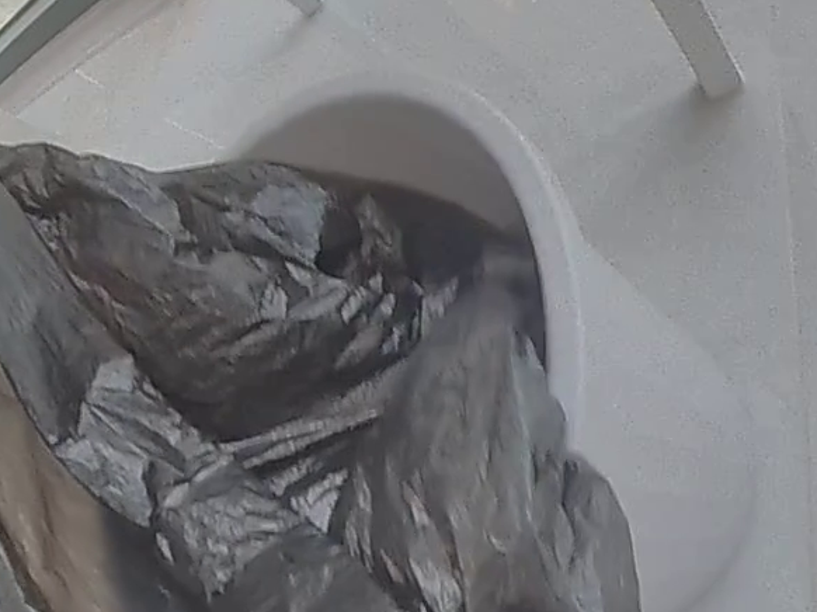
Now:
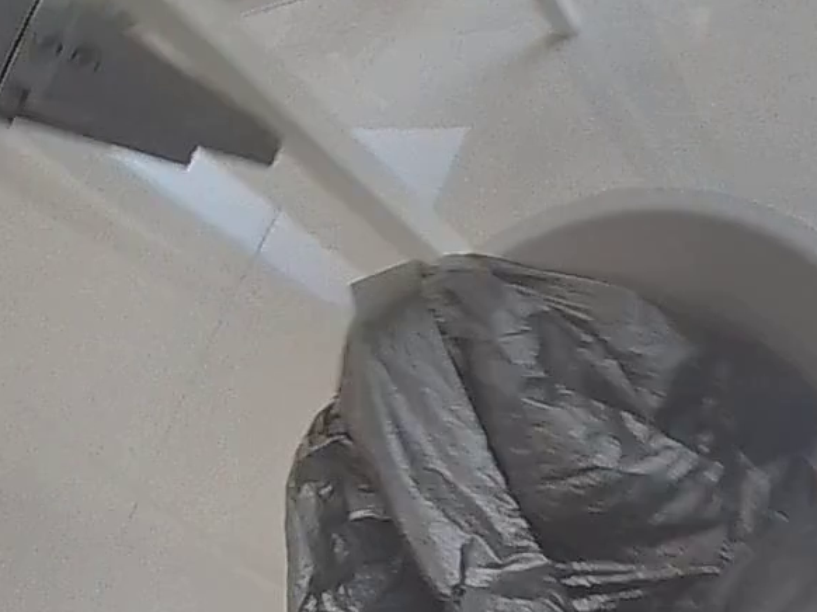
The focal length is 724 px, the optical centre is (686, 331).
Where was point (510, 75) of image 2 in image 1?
[272, 65]
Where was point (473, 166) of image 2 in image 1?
hidden
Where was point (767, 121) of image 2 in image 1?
[505, 24]
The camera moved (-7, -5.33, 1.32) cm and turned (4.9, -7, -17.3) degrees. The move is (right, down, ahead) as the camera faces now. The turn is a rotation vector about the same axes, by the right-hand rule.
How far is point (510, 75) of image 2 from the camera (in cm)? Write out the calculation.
Same point in image 1: (272, 65)
Lens distortion: too large to triangulate
Depth ≈ 72.4 cm
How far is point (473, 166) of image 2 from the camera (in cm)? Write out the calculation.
Same point in image 1: hidden, so can't triangulate
Depth ≈ 67.8 cm
